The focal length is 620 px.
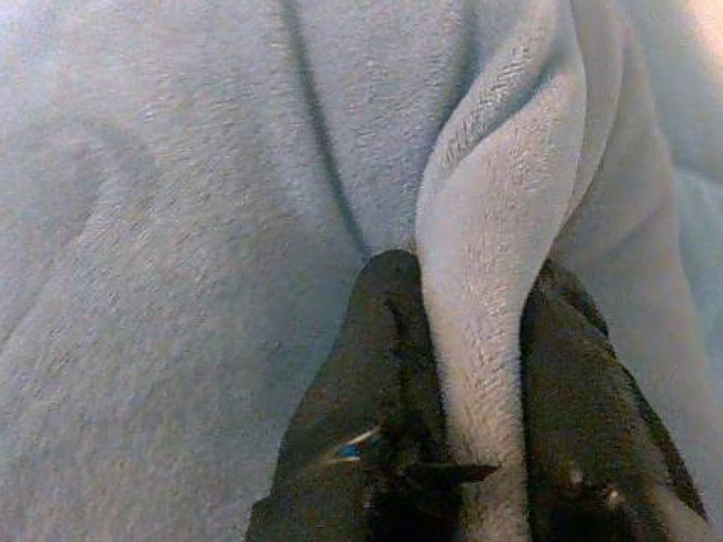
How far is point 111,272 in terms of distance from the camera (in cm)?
9.2

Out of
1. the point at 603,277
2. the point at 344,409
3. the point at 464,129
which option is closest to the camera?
the point at 344,409

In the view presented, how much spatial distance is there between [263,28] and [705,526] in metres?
0.095

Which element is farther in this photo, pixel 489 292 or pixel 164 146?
pixel 164 146

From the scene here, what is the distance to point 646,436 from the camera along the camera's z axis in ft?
0.197

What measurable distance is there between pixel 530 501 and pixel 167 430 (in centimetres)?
4.7

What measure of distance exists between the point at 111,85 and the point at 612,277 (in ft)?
0.330

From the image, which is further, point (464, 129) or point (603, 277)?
point (603, 277)

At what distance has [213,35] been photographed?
4.21 inches

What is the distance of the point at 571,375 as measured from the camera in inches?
2.52

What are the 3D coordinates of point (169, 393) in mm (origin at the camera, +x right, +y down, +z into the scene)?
(-25, 16, 85)

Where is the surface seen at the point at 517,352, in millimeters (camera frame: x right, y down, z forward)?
(17, 9, 69)

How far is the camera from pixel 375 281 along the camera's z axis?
0.084m

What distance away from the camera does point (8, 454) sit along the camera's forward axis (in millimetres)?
81

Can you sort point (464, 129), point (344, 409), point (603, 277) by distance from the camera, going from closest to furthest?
point (344, 409), point (464, 129), point (603, 277)

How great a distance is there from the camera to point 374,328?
0.240 feet

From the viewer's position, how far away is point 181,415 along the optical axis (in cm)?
8.4

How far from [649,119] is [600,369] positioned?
0.314ft

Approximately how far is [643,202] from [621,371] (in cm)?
8.0

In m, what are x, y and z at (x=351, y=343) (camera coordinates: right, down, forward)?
(-0.001, 0.009, 0.073)

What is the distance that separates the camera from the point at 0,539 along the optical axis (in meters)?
0.076

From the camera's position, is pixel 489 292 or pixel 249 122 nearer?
pixel 489 292

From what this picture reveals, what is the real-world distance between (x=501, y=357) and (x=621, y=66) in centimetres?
7.6
